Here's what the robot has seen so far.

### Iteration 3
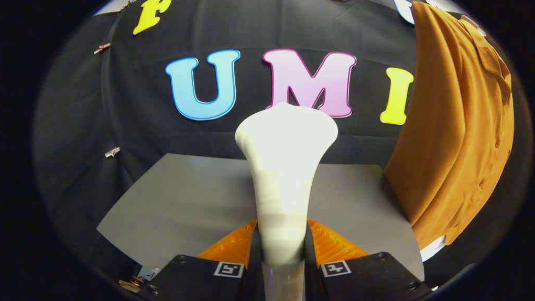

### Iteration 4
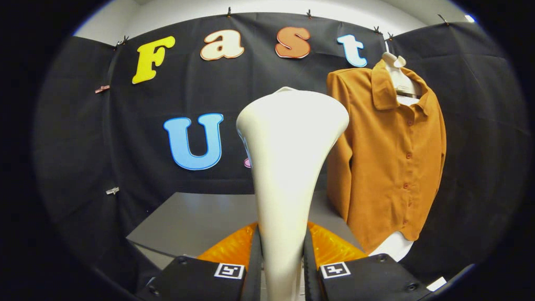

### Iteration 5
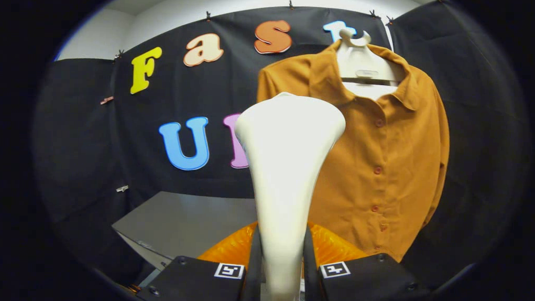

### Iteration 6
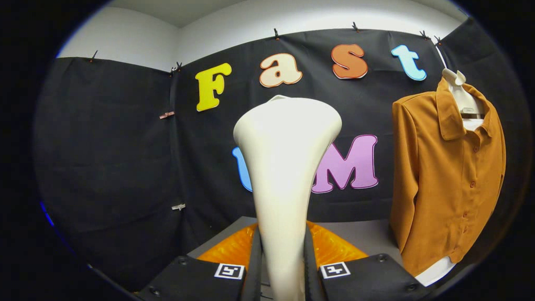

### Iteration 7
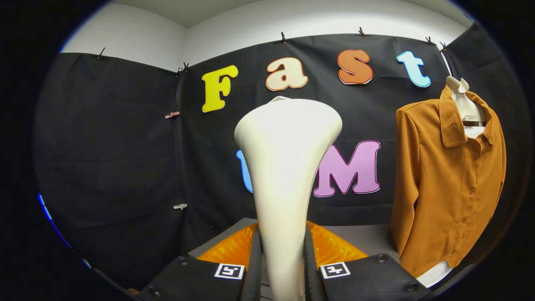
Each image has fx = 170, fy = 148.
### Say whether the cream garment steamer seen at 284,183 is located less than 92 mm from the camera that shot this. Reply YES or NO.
NO

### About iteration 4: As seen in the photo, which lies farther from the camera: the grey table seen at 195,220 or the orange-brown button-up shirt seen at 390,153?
The grey table

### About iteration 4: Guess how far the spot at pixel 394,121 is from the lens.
Approximately 339 mm

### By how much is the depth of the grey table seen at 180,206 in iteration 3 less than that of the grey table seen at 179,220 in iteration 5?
135 mm

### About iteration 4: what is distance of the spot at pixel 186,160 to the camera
Approximately 886 mm

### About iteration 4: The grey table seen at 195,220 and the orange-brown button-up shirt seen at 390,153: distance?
Approximately 555 mm

